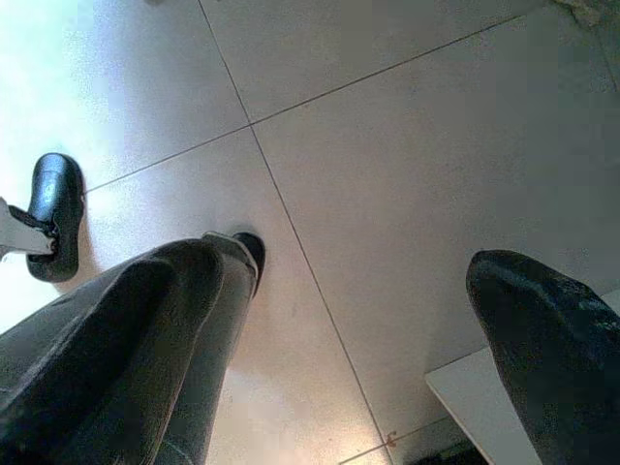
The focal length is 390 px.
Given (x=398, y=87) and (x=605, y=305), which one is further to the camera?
(x=398, y=87)

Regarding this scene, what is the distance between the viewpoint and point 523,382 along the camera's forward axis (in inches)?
3.08

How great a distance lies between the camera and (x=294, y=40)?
0.583m

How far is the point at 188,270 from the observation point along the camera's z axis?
80 mm

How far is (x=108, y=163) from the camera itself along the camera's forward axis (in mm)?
585

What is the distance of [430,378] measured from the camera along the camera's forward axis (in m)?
0.645

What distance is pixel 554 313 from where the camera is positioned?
2.63 inches

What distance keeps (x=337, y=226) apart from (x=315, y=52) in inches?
10.48

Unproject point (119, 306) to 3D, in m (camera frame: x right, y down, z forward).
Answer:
(-0.031, 0.013, 0.063)

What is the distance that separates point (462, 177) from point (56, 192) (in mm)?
626

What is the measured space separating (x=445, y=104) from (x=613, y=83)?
28.3 centimetres

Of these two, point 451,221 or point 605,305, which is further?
point 451,221

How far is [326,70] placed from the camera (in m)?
0.591

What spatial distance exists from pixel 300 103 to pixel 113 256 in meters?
0.371

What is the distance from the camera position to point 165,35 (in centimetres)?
57.2

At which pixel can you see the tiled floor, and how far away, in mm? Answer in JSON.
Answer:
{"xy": [387, 145], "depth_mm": 609}

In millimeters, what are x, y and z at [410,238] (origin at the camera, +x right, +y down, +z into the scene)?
(162, 20, 627)
